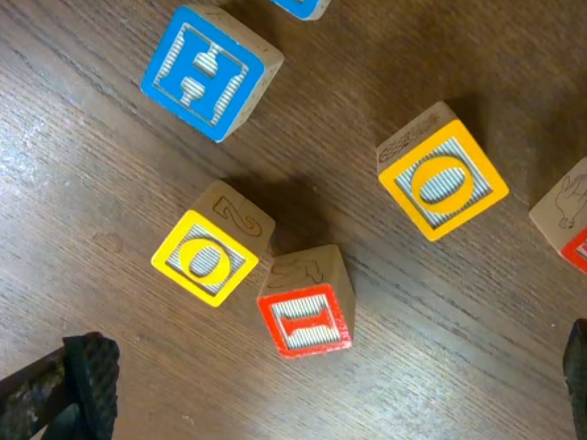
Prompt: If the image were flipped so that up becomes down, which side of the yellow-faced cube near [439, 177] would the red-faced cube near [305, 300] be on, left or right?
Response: Left

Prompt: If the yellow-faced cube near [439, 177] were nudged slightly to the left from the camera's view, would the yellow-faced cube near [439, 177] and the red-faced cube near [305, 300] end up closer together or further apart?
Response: Closer together

